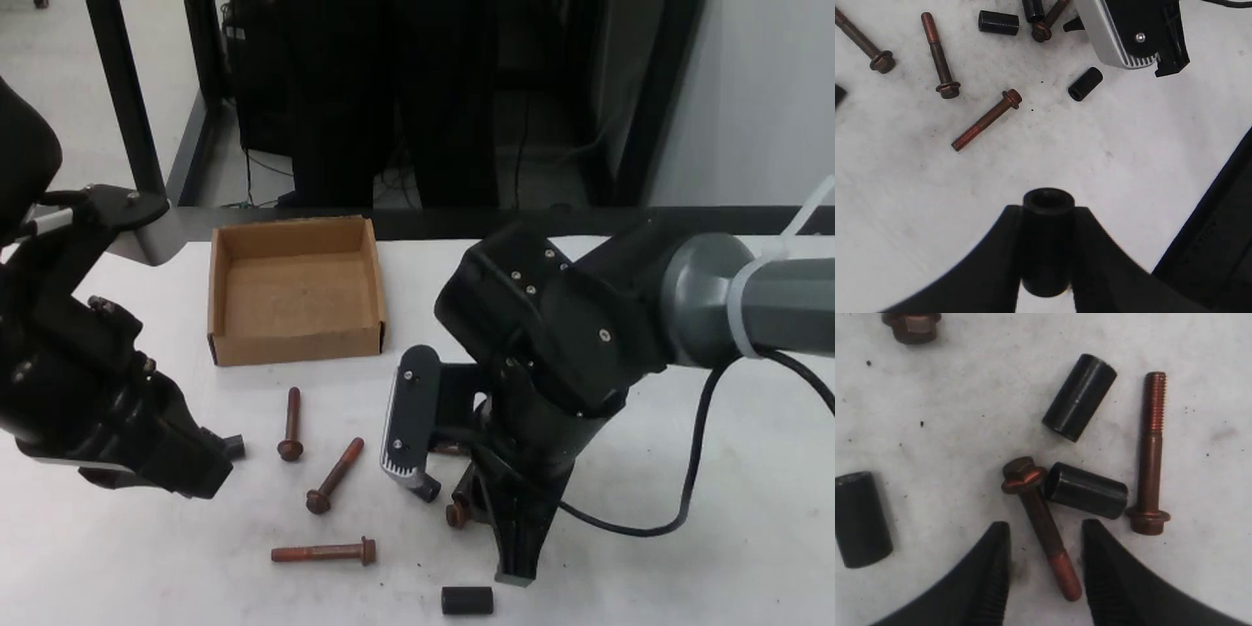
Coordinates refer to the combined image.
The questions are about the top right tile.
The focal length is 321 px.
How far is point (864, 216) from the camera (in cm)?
25.0
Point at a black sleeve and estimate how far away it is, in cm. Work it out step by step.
Pixel: (1048, 242)
Edges: (1043, 297), (1050, 187)
Apparent size = √((1050 − 1043)² + (297 − 187)²) = 110 px
Real size ≈ 3.7 cm
Distance = focal length × real size ÷ apparent size = 321 × 3.7 ÷ 110 = 10.8 cm
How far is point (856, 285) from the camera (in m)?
0.245
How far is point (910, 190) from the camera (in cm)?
26.3
